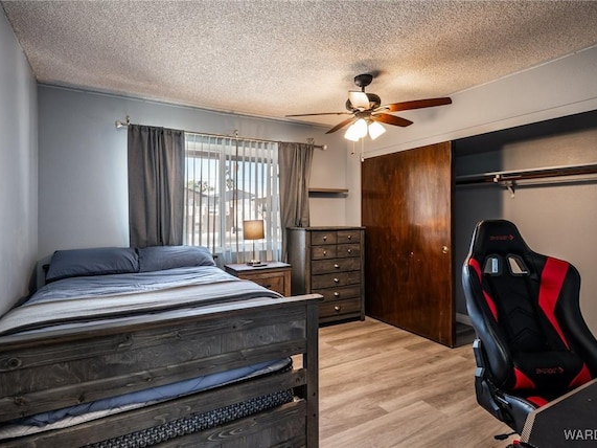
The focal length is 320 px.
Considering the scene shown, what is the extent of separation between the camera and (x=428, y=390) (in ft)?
7.97

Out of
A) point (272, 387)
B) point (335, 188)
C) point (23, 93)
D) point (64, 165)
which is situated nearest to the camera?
point (272, 387)

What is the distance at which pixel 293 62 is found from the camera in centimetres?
265

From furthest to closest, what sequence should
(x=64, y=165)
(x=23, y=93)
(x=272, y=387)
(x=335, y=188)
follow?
(x=335, y=188) > (x=64, y=165) > (x=23, y=93) > (x=272, y=387)

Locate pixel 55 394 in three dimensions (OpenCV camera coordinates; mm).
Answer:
(-857, 600, 1118)

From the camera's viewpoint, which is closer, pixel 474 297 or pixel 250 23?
pixel 474 297

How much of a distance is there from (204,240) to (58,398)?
2634 mm

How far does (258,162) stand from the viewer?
13.3 feet

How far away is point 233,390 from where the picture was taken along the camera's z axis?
1.43 metres

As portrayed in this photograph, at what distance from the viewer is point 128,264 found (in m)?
2.98

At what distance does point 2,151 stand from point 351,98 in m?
2.38

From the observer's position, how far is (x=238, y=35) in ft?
7.34

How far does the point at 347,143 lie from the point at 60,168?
3.55m

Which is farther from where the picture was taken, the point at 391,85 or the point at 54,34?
the point at 391,85

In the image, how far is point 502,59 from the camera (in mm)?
2651

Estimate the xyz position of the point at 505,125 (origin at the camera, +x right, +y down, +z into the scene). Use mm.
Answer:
(1845, -881, 2954)

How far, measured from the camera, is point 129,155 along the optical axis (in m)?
3.30

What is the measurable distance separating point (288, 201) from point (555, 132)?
2.85 meters

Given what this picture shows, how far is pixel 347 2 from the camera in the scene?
1919 mm

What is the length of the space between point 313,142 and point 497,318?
10.7 feet

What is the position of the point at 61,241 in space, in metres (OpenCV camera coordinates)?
(-2.31, 0.17, 3.09)

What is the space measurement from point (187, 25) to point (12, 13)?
1.05 m

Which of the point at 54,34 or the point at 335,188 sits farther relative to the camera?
the point at 335,188
